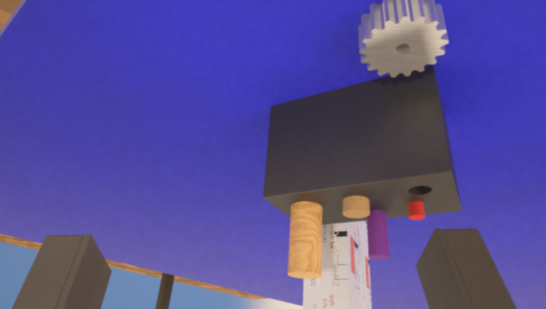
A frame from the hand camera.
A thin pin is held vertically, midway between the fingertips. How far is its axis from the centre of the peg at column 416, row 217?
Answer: 15.6 cm.
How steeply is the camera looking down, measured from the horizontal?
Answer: 28°.
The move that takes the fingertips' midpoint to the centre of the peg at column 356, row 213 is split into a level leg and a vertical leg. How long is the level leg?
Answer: 13.6 cm.
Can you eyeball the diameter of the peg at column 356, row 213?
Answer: 1.8 cm.
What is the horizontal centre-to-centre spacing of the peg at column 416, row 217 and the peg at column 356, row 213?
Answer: 4.0 cm.
